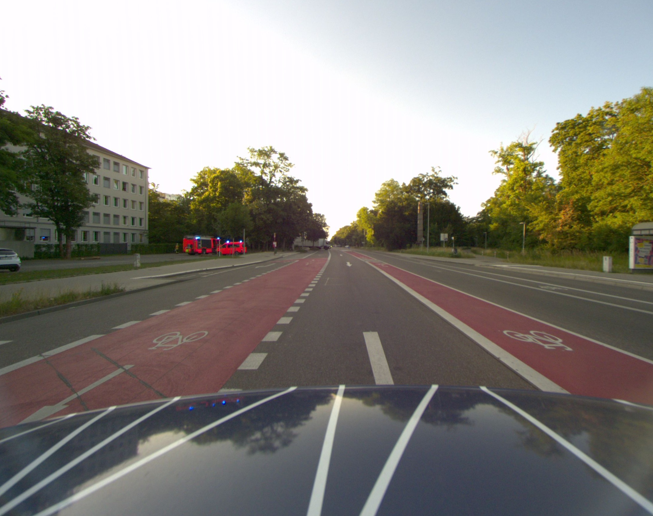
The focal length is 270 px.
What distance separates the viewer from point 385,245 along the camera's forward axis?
251ft

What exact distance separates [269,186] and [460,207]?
43.4 metres

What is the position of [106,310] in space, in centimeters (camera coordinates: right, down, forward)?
(-608, 146, 809)

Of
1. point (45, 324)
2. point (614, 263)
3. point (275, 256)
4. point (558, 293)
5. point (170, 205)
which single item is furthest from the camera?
point (170, 205)

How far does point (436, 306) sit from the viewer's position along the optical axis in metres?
7.29

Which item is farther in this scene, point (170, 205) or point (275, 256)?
point (170, 205)

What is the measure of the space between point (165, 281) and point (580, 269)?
994 inches

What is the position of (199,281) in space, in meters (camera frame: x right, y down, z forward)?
(-6.44, 1.14, 14.48)

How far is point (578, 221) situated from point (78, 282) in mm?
39313

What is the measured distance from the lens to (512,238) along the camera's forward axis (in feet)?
120

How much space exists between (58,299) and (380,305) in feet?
30.1

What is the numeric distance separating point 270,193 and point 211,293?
44306 mm

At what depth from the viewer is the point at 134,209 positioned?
5612 cm

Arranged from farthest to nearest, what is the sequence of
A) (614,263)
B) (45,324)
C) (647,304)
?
(614,263), (647,304), (45,324)

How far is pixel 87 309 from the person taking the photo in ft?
27.6

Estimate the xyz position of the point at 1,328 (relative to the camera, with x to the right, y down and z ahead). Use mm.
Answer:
(-7105, 1546, 6548)

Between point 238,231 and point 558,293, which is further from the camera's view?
point 238,231

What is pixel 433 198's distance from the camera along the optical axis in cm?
6145

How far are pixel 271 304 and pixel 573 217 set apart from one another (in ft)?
134

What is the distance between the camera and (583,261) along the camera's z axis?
1853 cm

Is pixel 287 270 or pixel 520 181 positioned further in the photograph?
pixel 520 181

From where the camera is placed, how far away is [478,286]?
11101 mm

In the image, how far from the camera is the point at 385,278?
13.1 metres
